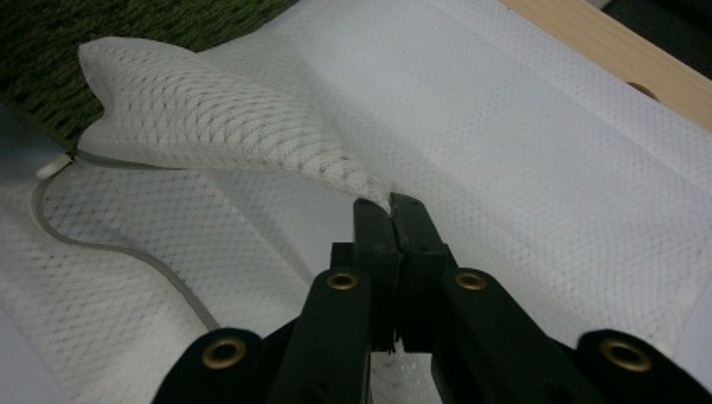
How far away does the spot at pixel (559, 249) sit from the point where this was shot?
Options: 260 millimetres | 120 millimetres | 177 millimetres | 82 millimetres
260 millimetres
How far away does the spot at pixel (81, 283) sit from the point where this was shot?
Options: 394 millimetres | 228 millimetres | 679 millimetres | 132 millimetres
228 millimetres
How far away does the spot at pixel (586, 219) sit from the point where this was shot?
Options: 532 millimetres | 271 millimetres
271 millimetres
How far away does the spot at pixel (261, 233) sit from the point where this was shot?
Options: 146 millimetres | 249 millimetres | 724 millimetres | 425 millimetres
249 millimetres
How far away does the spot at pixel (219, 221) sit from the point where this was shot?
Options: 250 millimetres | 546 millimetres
250 millimetres
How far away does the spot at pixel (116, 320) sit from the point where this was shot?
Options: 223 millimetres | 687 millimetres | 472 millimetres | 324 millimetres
223 millimetres
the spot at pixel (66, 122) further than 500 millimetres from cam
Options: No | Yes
No
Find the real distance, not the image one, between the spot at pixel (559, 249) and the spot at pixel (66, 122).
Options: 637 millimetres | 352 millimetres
352 millimetres
